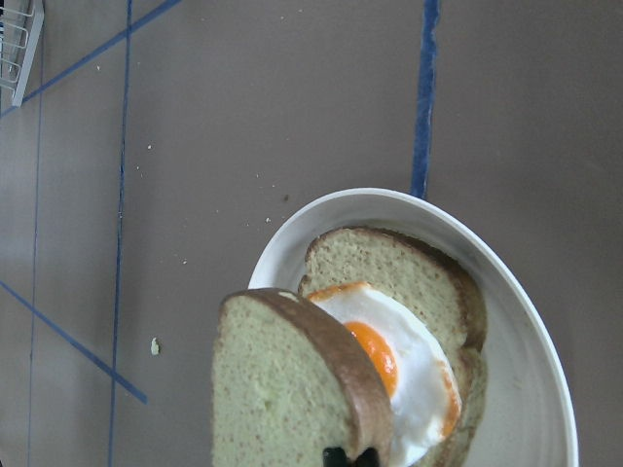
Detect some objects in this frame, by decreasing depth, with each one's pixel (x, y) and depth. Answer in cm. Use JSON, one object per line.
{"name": "white plate", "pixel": [529, 418], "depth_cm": 18.6}
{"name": "fried egg", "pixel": [418, 377], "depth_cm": 18.5}

